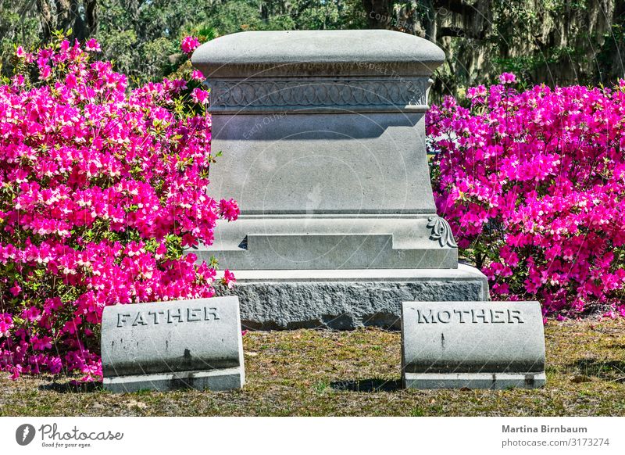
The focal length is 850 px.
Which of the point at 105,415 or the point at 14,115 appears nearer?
the point at 105,415

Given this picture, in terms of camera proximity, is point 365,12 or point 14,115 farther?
point 365,12

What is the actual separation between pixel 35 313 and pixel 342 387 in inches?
83.5

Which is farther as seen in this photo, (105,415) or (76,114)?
(76,114)

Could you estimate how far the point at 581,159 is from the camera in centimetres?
779

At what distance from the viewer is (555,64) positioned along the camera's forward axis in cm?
1817

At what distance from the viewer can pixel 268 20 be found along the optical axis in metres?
29.7

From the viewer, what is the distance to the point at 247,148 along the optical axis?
7297 mm

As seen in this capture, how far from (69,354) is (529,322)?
10.1 feet

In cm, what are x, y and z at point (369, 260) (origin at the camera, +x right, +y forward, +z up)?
(47, 707, -28)

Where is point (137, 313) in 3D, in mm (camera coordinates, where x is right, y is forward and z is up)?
(-1034, 5027, -511)

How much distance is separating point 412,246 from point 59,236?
292 cm

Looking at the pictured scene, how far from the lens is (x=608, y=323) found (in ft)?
23.9

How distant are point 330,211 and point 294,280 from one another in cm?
76

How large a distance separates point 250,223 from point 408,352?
268 centimetres

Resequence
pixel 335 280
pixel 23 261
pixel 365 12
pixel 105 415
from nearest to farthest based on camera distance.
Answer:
pixel 105 415 < pixel 23 261 < pixel 335 280 < pixel 365 12

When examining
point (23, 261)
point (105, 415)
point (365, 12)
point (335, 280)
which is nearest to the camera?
point (105, 415)

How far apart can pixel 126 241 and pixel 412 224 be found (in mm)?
2381

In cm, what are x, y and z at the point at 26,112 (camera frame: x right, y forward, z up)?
(-197, 584, 79)

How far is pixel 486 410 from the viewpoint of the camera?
456 centimetres

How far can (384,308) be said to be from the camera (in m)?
6.85

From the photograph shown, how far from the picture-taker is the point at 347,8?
2450cm

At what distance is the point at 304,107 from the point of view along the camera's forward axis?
723 cm
